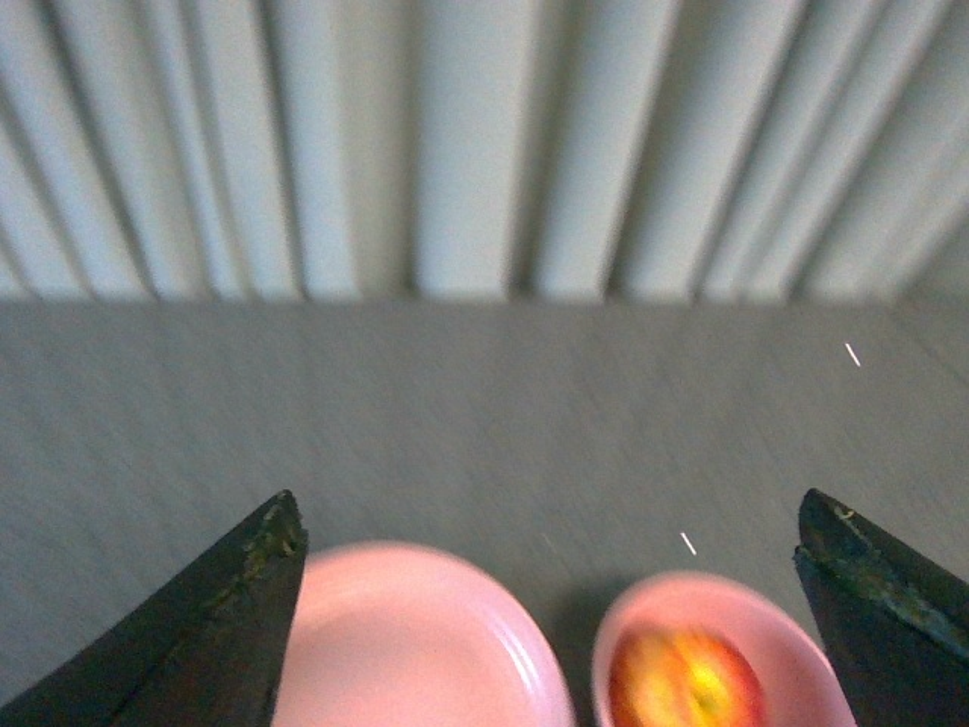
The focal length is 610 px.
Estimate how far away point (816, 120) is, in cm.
52.7
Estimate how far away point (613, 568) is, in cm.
42.0
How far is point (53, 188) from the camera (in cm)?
49.0
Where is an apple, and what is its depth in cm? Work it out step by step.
Position in the image: (674, 677)
Opposite edges: (610, 676), (756, 676)
Size in the image = 756 - 610 = 146 px
True size ≈ 7.3 cm
Depth = focal length · true size / size in the image = 610 · 7.3 / 146 = 30.5 cm
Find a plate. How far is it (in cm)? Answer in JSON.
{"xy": [409, 636], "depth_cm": 35.3}
